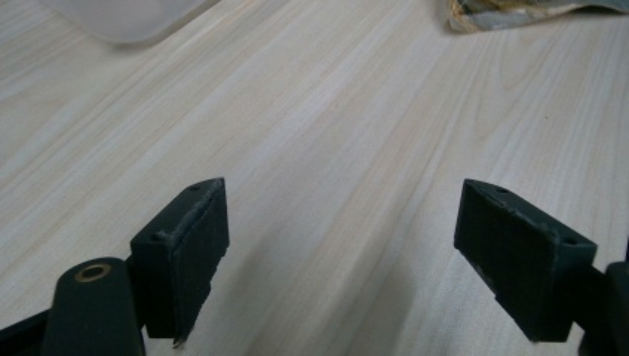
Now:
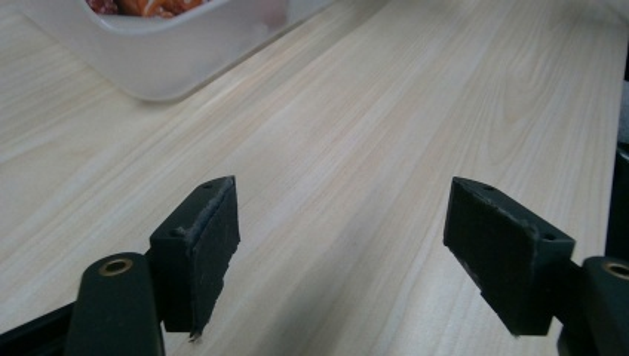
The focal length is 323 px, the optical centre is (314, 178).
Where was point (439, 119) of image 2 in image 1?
[444, 45]
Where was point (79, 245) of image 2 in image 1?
[53, 192]
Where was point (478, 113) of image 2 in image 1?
[490, 36]
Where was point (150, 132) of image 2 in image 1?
[125, 77]
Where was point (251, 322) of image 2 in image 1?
[233, 262]
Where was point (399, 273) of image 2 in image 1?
[398, 208]
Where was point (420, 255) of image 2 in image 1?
[421, 188]
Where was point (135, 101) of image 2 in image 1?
[108, 46]
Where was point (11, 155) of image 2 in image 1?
out of view
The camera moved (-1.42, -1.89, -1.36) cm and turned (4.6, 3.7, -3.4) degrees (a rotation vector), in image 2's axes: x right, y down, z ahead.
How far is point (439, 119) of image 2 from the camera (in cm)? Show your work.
In image 1: (444, 45)
Lens distortion: small
With the camera's turn undone = (444, 45) rotated by (-4.6, -3.7, 3.4) degrees = (424, 84)
Parallax in y = 84 - 119 = -35 px
Pixels from centre = 84 - 178 = -94 px
Depth = (focal length * move down - pixels from centre * move ahead) / parallax = (323 * (-1.89) - (-94) * (-1.36)) / (-35) = (-610.47 - 127.84) / (-35) = -738.31 / (-35) = 21.1 cm
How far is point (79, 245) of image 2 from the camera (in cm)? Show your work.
In image 1: (53, 192)
Lens distortion: small
With the camera's turn undone = (53, 192) rotated by (-4.6, -3.7, 3.4) degrees = (14, 203)
Parallax in x = 14 - 79 = -65 px
Pixels from centre = 14 - 314 = -300 px
Depth = (focal length * move right - pixels from centre * move ahead) / parallax = (323 * (-1.42) - (-300) * (-1.36)) / (-65) = (-458.66 - 408) / (-65) = -866.66 / (-65) = 13.3 cm
